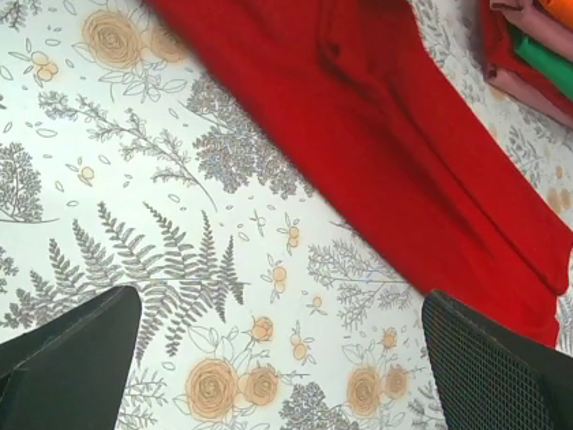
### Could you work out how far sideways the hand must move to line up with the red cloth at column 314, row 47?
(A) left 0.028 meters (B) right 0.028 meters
B

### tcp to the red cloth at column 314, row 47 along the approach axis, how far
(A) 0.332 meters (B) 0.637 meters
A

